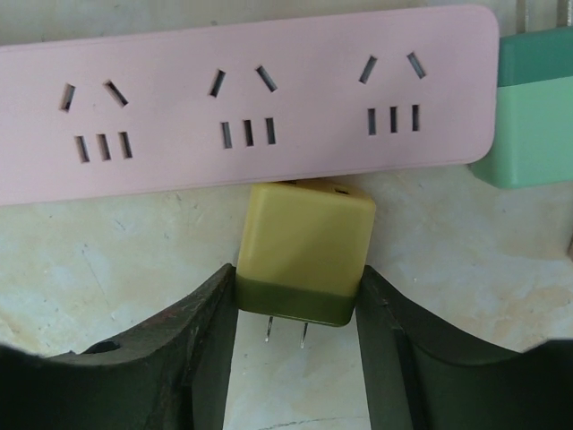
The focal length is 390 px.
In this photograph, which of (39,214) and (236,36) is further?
(39,214)

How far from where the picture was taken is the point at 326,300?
126 millimetres

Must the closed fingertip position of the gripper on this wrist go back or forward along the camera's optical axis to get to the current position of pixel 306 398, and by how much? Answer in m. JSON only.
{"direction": "forward", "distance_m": 0.020}

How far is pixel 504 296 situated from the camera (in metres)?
0.152

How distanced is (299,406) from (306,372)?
0.018 meters

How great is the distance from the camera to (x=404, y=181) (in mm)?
142

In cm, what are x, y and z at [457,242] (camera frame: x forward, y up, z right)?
(14.7, -1.1, 6.7)

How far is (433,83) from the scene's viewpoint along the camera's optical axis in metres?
0.106

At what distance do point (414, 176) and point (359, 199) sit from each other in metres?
0.034

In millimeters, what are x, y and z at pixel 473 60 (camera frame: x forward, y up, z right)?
(104, 43, 52)

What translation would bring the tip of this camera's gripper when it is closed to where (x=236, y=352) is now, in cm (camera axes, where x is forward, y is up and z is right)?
(1.5, -3.6, -2.6)

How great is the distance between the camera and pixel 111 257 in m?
0.155

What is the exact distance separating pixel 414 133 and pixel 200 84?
0.204 ft

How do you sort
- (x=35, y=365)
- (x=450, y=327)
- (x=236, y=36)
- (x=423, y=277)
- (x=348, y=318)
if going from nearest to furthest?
(x=35, y=365) → (x=450, y=327) → (x=236, y=36) → (x=348, y=318) → (x=423, y=277)

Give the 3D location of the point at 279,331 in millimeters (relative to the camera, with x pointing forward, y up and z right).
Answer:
(161, -48, -3)

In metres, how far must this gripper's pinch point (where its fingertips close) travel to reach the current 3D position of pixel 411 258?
0.044

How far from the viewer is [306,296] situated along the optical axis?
0.412 ft

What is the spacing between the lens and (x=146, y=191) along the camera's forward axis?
0.119 m

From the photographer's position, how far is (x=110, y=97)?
11.0cm

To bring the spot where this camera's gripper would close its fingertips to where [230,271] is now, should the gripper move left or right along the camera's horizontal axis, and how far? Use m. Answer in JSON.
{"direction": "left", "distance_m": 0.024}

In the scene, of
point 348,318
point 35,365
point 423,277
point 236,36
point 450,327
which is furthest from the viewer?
point 423,277

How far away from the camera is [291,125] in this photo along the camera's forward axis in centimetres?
11.1

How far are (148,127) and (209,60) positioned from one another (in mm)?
26

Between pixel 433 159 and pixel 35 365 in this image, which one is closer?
pixel 35 365

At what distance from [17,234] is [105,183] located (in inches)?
2.50

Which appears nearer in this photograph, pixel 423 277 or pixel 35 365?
pixel 35 365

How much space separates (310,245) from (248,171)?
0.030 meters
